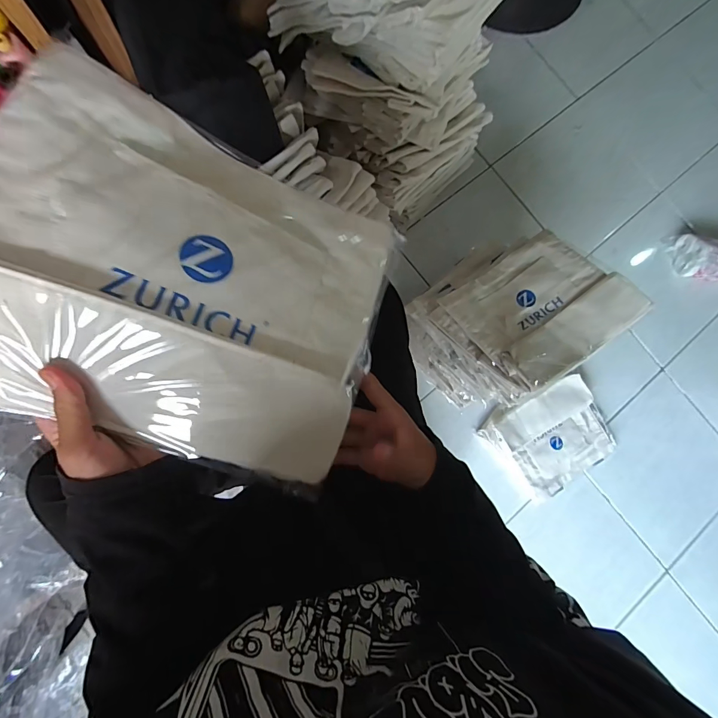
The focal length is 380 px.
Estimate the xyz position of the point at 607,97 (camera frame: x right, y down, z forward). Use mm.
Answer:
(811, -854, 1248)

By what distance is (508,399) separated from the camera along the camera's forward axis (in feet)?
2.392

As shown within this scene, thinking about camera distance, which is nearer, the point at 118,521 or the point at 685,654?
the point at 118,521

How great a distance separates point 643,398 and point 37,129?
141.3cm

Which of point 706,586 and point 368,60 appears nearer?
point 368,60

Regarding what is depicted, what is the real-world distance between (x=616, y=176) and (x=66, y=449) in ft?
5.092

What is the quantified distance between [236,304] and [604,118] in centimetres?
149.8

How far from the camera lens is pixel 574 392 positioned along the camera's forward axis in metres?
1.042

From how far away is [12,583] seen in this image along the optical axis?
52.9 cm

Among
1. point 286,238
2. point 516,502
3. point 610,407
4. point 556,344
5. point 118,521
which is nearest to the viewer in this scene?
point 118,521

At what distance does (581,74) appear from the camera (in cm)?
127.1

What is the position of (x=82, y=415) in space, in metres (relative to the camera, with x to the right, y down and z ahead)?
(-0.179, 0.036, 0.247)

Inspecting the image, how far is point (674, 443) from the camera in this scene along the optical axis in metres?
1.119

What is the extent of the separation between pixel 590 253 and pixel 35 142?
1.285 meters

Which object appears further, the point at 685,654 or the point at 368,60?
the point at 685,654

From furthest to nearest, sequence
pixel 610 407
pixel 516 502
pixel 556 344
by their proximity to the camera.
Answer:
pixel 610 407, pixel 516 502, pixel 556 344

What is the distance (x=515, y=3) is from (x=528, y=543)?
1.590 meters

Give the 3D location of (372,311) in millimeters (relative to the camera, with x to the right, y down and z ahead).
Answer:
(12, -41, 330)

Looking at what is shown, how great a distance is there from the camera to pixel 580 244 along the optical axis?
1179mm

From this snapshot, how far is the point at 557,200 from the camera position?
1260 mm

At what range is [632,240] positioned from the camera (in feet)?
4.032

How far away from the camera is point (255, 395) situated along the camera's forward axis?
0.283 m

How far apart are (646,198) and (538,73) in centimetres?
52.1
